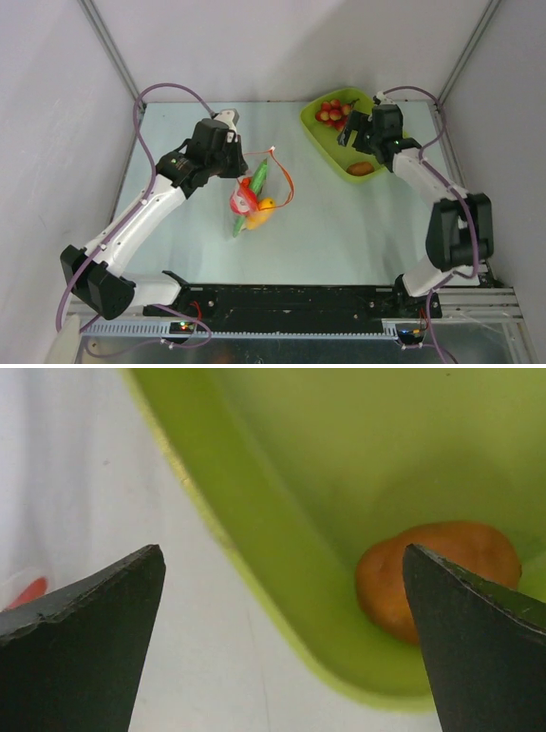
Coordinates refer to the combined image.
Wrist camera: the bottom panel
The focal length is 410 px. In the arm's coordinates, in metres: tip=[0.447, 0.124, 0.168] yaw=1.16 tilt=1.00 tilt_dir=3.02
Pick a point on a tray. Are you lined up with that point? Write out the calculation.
Tray: at (277, 400)
Where the gripper would land, going straight down: (366, 541)
Offset right in the image ≈ -0.064 m
Offset up in the image ≈ 0.104 m
Image right, in the arm's axes = (cos(yaw), sin(yaw)) = (cos(1.16), sin(1.16)) = (0.399, 0.917)
Image up, in the arm's axes = (-sin(yaw), cos(yaw)) = (-0.917, 0.399)
Move = offset right × image right + offset up × image up = -0.064 × (0.399, 0.917) + 0.104 × (-0.917, 0.399) = (-0.121, -0.017) m
Target = tip + move = (0.447, 0.124) + (-0.121, -0.017) = (0.326, 0.107) m
Length of the move = √((-0.121)² + (-0.017)²) = 0.122 m
Lined up (within 0.02 m)? 0.122 ≥ 0.02, so no
